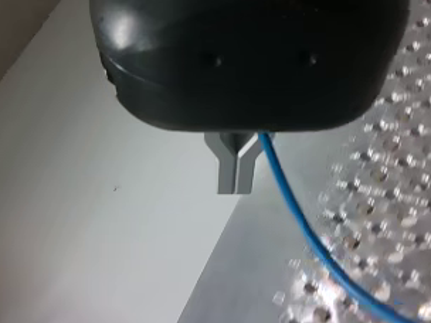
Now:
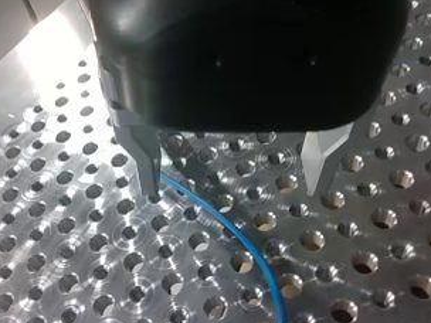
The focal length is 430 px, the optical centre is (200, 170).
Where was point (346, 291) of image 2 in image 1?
out of view
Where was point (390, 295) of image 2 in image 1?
out of view
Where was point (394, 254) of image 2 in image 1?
out of view
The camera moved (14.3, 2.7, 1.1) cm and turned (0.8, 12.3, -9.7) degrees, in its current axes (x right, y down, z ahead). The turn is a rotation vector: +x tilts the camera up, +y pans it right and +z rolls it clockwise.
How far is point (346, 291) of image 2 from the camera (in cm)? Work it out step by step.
In image 1: out of view, so can't triangulate
Depth ~ 15.4 cm
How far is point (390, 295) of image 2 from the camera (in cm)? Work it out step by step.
In image 1: out of view, so can't triangulate
Depth ~ 15.1 cm
